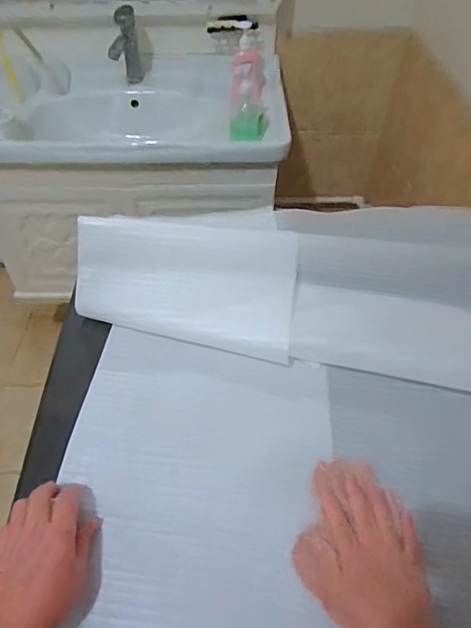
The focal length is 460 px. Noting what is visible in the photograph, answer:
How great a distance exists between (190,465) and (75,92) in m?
1.100

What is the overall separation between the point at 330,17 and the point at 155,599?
132.4 centimetres

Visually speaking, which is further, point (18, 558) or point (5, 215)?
point (5, 215)

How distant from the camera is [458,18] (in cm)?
103.8

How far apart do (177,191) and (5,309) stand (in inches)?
34.46

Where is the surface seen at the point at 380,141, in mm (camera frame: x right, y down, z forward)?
(444, -528, 1428)

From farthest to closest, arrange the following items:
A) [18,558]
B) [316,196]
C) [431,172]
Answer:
[316,196], [431,172], [18,558]

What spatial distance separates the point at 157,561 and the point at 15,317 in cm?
136.6

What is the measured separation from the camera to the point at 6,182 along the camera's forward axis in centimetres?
108.7

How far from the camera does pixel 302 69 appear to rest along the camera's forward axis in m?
1.290

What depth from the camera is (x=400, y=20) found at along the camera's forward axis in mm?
1190

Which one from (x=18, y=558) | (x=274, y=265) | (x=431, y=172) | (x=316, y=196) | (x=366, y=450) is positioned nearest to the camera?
(x=18, y=558)

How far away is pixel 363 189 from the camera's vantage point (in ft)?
5.208

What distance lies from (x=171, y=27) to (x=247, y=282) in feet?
2.954

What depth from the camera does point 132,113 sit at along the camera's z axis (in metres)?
1.232

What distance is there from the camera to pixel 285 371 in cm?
58.1

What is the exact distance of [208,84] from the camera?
117.8 cm

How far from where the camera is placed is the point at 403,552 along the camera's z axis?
42.7cm

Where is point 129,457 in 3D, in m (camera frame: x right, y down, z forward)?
(-0.117, 0.158, 0.510)

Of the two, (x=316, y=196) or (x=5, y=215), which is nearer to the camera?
(x=5, y=215)

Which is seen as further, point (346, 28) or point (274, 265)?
point (346, 28)

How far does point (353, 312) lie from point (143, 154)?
735mm

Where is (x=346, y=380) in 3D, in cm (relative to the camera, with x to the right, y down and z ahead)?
(13.2, 7.9, 56.5)
